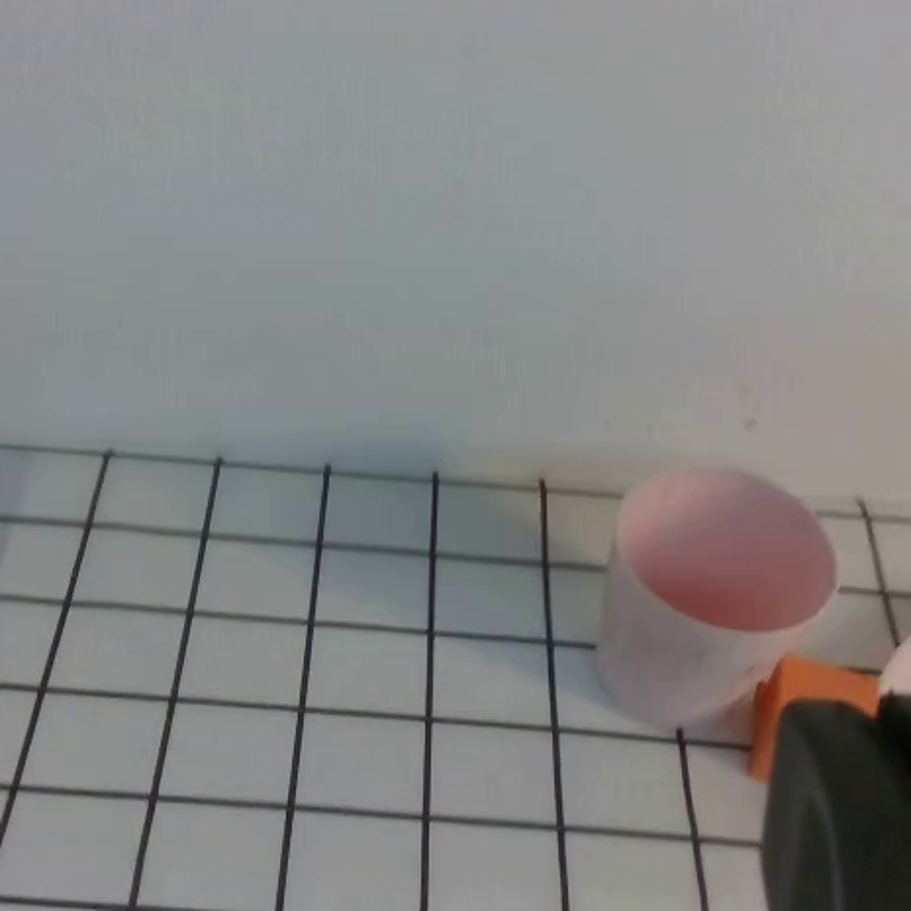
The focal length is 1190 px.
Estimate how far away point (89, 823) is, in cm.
43.3
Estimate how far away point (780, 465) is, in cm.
55.1
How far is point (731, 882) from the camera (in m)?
0.436
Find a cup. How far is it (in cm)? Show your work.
Location: (719, 573)
Opposite edges: (703, 716), (735, 471)
Apparent size = √((735 − 703)² + (716 − 471)²) = 247 px
Actual size ≈ 9.5 cm
Distance = focal length × actual size / apparent size = 1190 × 9.5 / 247 = 45.8 cm
